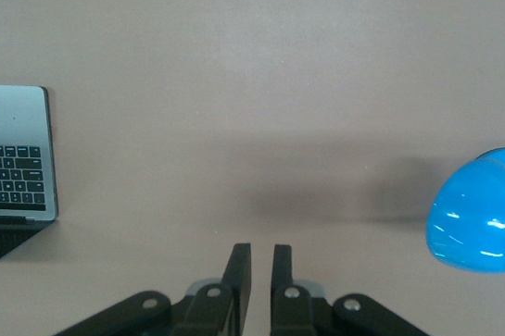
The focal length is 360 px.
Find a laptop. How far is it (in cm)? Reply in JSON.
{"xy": [22, 192], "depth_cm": 55.4}
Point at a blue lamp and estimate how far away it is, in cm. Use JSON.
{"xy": [487, 223], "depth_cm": 31.4}
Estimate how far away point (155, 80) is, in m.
0.53
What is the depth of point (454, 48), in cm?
51.6
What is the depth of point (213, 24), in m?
0.52
